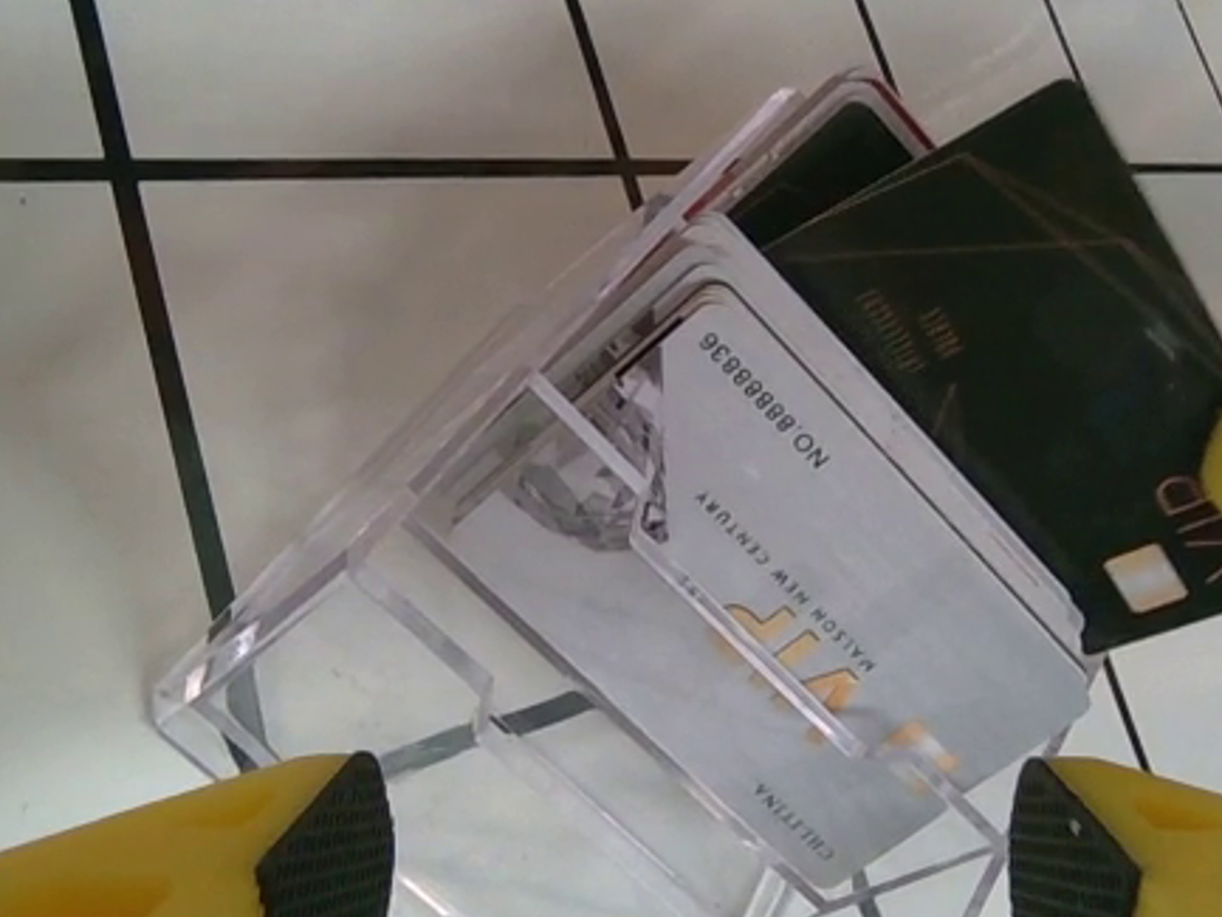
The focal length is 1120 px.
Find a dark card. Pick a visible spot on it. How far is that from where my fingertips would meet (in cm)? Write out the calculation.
Where the fingertips would meet: at (700, 808), depth ≈ 9.4 cm
Dark card: at (1011, 289), depth ≈ 15.5 cm
Ahead = object depth - fingertip depth = 15.5 - 9.4 = 6.1 cm
Right of the fingertips ≈ 4.4 cm
Down from the fingertips ≈ -5.0 cm
Total distance = sqrt(ahead^2 + right^2 + down^2) = sqrt(6.1^2 + 4.4^2 + (-5.0)^2) = 9.0 cm
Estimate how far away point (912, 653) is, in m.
0.164
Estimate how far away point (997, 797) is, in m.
0.236
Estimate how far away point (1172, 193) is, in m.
0.383
